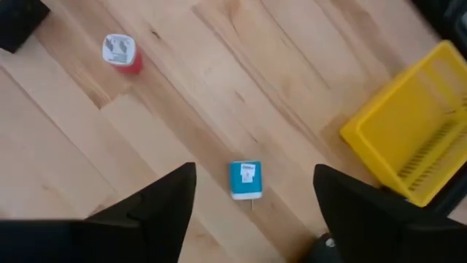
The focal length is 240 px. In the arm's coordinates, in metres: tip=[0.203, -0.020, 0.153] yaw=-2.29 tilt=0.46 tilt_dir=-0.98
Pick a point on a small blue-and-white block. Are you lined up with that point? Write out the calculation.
Small blue-and-white block: pixel (245, 181)
Going straight down, the gripper lands at: (224, 160)
Error right in the picture: about 0.019 m
Error up in the picture: about -0.020 m
Picture right, in the arm's axes = (cos(yaw), sin(yaw)) = (cos(-2.29), sin(-2.29)) = (-0.659, -0.752)
Picture up, in the arm's axes = (-sin(yaw), cos(yaw)) = (0.752, -0.659)
Move = error right * picture right + error up * picture up = 0.019 * (-0.659, -0.752) + (-0.020) * (0.752, -0.659) = (-0.028, -0.001) m
Target = tip + move = (0.203, -0.020) + (-0.028, -0.001) = (0.175, -0.021) m
Distance to move = sqrt((-0.028)^2 + (-0.001)^2) = 0.028 m
Lined up (within 0.02 m)? 0.028 >= 0.02, so no
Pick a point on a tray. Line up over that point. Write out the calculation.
Tray: pixel (408, 139)
Going straight down, the gripper lands at: (224, 160)
Error right in the picture: about 0.246 m
Error up in the picture: about 0.028 m
Picture right, in the arm's axes = (cos(yaw), sin(yaw)) = (cos(-2.29), sin(-2.29)) = (-0.659, -0.752)
Picture up, in the arm's axes = (-sin(yaw), cos(yaw)) = (0.752, -0.659)
Move = error right * picture right + error up * picture up = 0.246 * (-0.659, -0.752) + 0.028 * (0.752, -0.659) = (-0.141, -0.203) m
Target = tip + move = (0.203, -0.020) + (-0.141, -0.203) = (0.062, -0.223) m
Distance to move = sqrt((-0.141)^2 + (-0.203)^2) = 0.247 m
Lined up before the move (within 0.02 m)? 0.247 >= 0.02, so no
